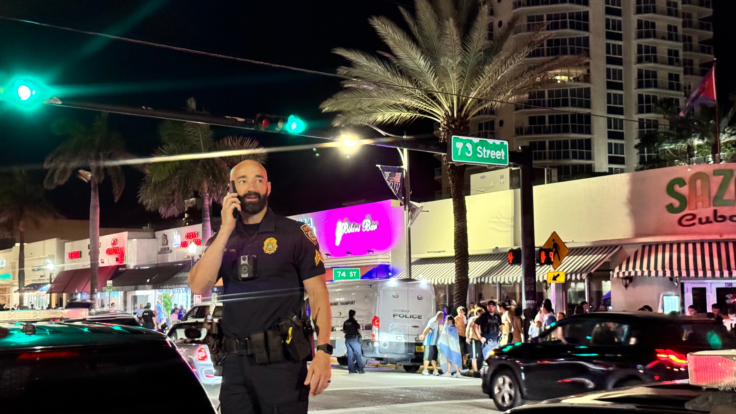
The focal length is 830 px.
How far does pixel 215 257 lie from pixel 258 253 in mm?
255

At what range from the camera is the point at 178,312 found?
110 ft

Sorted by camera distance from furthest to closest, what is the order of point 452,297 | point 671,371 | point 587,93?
point 587,93, point 452,297, point 671,371

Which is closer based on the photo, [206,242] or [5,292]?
[206,242]

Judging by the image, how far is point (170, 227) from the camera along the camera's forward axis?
63976 millimetres

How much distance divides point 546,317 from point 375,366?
23.9 feet

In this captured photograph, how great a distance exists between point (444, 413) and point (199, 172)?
29.0 meters

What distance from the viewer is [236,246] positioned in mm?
4877

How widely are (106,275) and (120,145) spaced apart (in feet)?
43.3

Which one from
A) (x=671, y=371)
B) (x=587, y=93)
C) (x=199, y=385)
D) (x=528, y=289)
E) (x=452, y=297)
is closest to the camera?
(x=199, y=385)

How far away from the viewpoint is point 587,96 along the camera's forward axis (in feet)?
238

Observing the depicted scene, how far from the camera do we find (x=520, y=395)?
12.4 meters

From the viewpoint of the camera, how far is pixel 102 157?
46.0 meters

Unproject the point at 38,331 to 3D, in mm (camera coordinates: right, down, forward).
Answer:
(-1696, 642, 4302)

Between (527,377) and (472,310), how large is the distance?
8519 millimetres

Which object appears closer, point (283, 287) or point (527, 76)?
point (283, 287)

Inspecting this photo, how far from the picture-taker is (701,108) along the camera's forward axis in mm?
56346

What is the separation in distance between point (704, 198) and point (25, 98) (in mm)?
17542

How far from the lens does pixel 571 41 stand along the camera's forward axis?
7151cm

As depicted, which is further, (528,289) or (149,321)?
(149,321)

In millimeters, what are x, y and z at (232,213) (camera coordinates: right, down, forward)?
(-800, 38, 4916)

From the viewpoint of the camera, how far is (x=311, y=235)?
502 centimetres

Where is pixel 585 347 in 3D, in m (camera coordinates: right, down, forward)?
(3.07, 1.98, 11.73)
